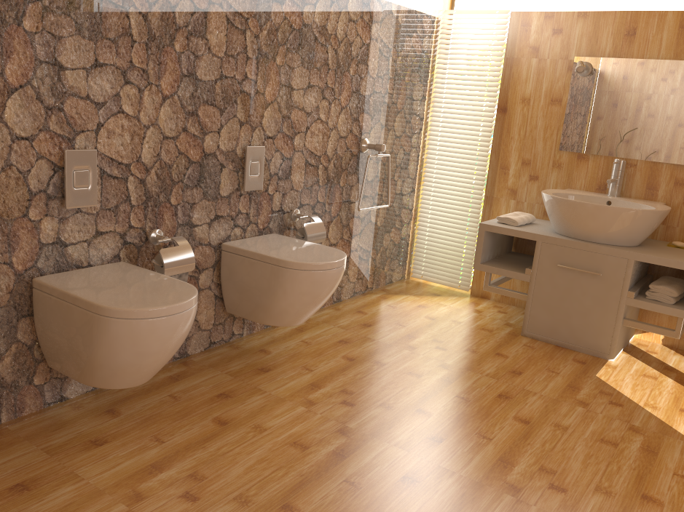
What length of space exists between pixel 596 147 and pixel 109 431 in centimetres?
292

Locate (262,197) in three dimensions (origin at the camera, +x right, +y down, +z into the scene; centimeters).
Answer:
(-37, -27, 302)

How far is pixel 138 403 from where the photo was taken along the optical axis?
242 centimetres

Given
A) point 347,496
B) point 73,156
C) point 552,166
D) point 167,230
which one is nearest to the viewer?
point 347,496

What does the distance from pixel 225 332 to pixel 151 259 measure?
0.61 m

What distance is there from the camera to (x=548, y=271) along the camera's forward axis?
341 centimetres

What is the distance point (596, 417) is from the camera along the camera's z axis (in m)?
2.66

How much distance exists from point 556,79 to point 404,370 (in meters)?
1.96

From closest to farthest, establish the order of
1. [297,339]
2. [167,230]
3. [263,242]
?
[167,230], [263,242], [297,339]

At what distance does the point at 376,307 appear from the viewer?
3.80 m

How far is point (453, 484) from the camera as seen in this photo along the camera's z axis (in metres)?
2.10

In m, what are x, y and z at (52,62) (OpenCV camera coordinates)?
(-0.92, -0.62, 2.04)

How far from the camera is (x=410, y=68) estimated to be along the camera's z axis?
388cm

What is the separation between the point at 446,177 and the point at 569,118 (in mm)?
842

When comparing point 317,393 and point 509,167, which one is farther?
point 509,167

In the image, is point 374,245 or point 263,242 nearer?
point 263,242

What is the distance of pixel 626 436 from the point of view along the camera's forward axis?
8.27ft

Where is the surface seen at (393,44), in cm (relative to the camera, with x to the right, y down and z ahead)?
(29, -120, 367)

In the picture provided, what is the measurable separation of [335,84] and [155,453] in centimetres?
202

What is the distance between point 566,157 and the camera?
3754 millimetres

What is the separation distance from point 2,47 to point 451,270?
3.04 m

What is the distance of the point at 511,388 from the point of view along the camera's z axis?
9.40ft

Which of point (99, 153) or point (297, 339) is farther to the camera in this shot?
point (297, 339)
